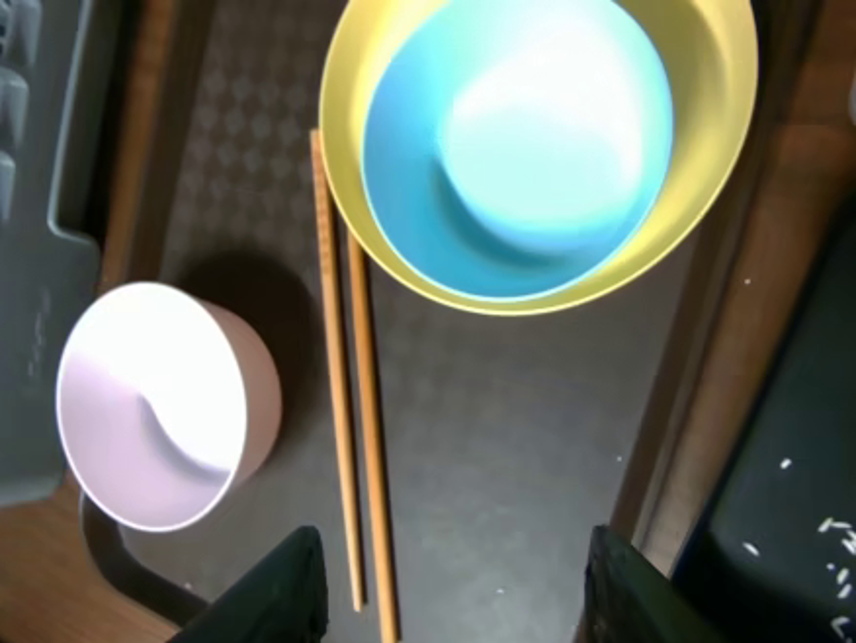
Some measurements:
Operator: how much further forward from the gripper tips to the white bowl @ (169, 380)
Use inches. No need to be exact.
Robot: 9 inches
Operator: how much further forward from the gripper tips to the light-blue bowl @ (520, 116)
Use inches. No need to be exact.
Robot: 9 inches
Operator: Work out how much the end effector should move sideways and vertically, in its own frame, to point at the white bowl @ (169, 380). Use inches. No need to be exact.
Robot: Left 6 inches, down 4 inches
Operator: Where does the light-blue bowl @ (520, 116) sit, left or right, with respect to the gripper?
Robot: Right
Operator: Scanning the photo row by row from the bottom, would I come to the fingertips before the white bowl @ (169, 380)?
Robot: Yes
